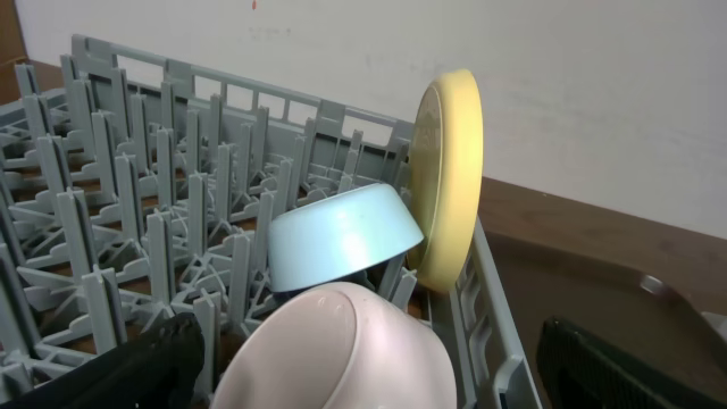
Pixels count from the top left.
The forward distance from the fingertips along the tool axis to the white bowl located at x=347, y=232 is 13.0 centimetres.
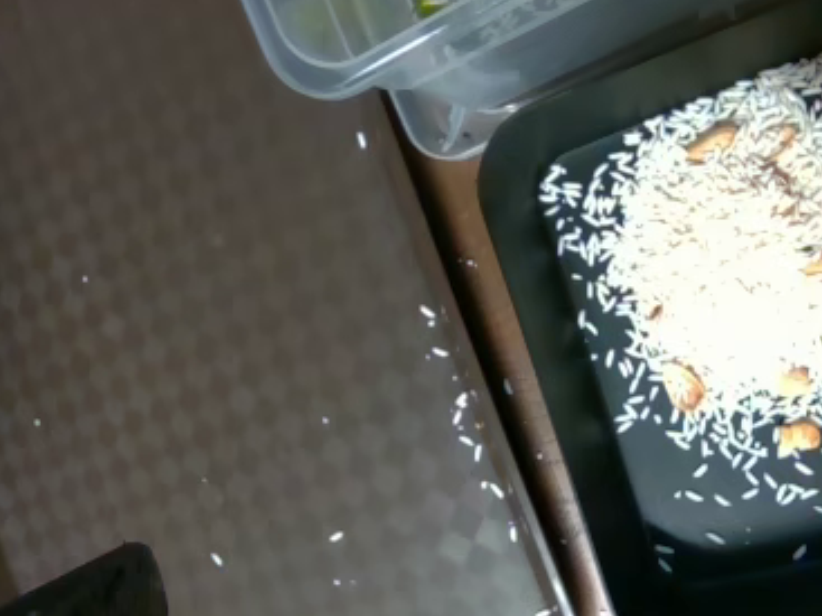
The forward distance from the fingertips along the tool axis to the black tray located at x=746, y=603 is 12.5 centimetres.
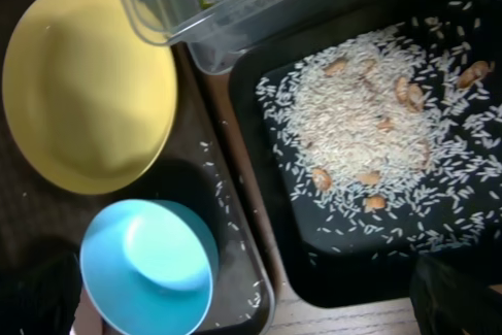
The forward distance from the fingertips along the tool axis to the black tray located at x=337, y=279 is 12.7 centimetres.
